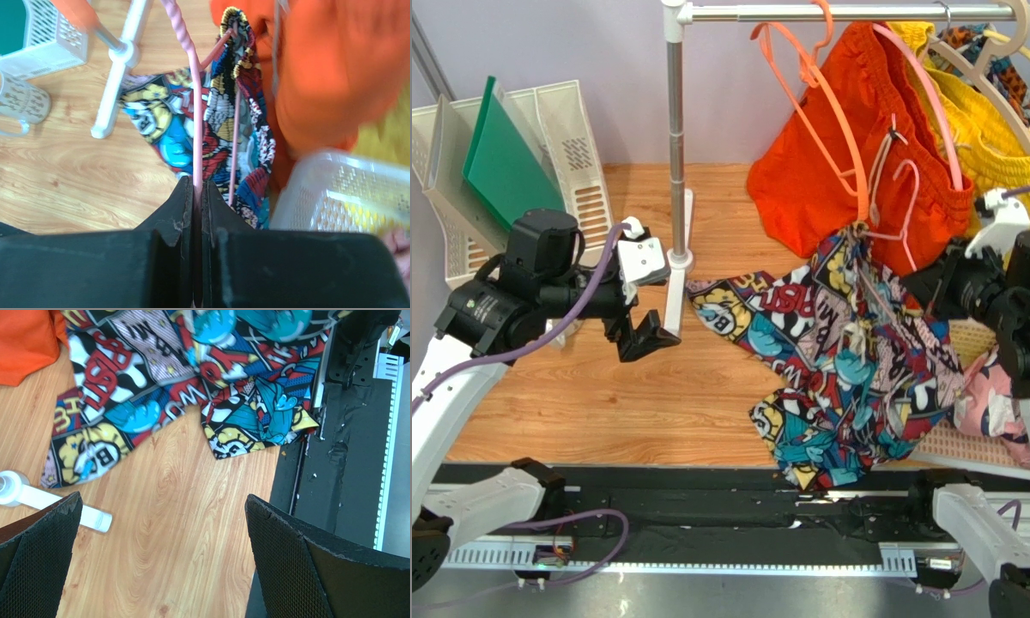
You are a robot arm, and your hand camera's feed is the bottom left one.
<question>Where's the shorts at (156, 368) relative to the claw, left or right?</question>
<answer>left</answer>
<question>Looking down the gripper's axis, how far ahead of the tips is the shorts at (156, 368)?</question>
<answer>342 millimeters</answer>
